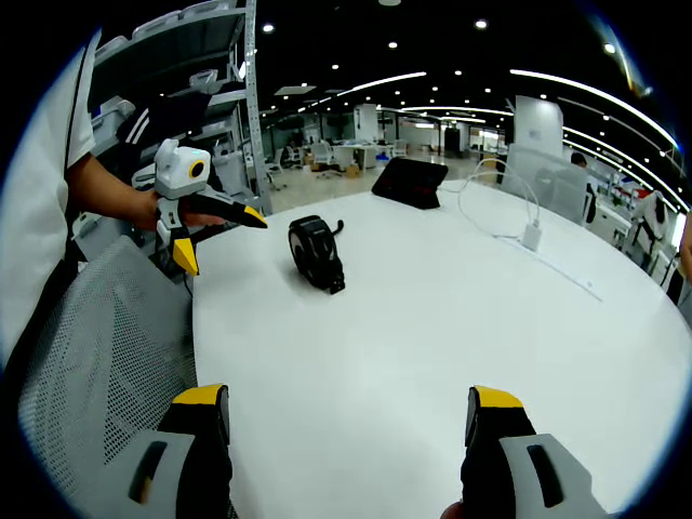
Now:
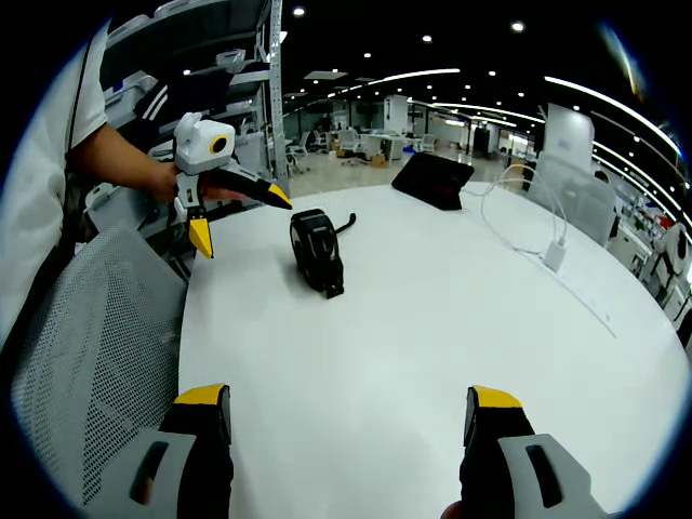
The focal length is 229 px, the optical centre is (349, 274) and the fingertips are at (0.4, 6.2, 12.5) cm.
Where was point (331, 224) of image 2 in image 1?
[328, 227]
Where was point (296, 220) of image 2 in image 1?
[296, 226]
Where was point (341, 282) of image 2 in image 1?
[342, 278]
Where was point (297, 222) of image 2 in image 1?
[297, 228]
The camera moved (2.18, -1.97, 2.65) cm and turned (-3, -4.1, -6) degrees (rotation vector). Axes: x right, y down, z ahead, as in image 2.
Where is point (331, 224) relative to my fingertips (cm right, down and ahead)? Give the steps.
Same point in image 1: (328, 227)
Lens distortion: small
With the camera's turn undone = (328, 227) rotated by (3, 4.1, 6) degrees = (350, 213)
Parallax in x = 350 - 331 = 19 px
Pixels from centre = 350 - 349 = 1 px
Depth = (focal length * move right - pixels from centre * move ahead) / parallax = (229 * 2.18 - 1 * 2.65) / 19 = (499.22 - 2.65) / 19 = 496.57 / 19 = 26.1 cm
Right of the camera = (x - centre x) * depth / focal length = (331 - 349) * 26.1 / 229 = -2.1 cm
Down from the camera = (y - centre y) * depth / focal length = (224 - 274) * 26.1 / 229 = -5.7 cm
From the fingertips = (right, down, depth) - fingertips = (-2.1, -5.7, 26.1) - (0.4, 6.2, 12.5) = (-2.5, -11.9, 13.6) cm
If I closed now, would that point be between the fingertips? no
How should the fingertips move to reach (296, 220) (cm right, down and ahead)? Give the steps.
Same point in image 1: (296, 226)
Lens distortion: small
With the camera's turn undone = (296, 226) rotated by (3, 4.1, 6) degrees = (318, 210)
Parallax in x = 318 - 296 = 22 px
Pixels from centre = 318 - 349 = -31 px
Depth = (focal length * move right - pixels from centre * move ahead) / parallax = (229 * 2.18 - (-31) * 2.65) / 22 = (499.22 - (-82.15)) / 22 = 581.37 / 22 = 26.4 cm
Right of the camera ~ -6.3 cm
Down from the camera ~ -6.5 cm
From the fingertips = (right, down, depth) - fingertips = (-6.3, -6.5, 26.4) - (0.4, 6.2, 12.5) = (-6.7, -12.7, 13.9) cm
If I closed now, would that point be between the fingertips? no
